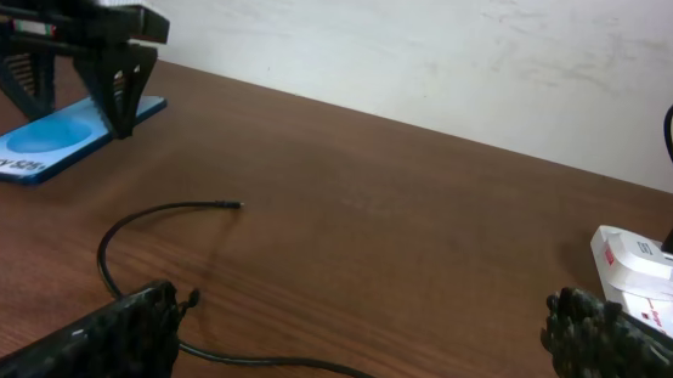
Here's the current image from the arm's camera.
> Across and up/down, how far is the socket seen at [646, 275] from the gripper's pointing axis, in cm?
Move 22.7 cm to the right and 15.0 cm down.
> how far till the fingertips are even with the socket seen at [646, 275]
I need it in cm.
Roughly 18.2 cm ahead of the tips.
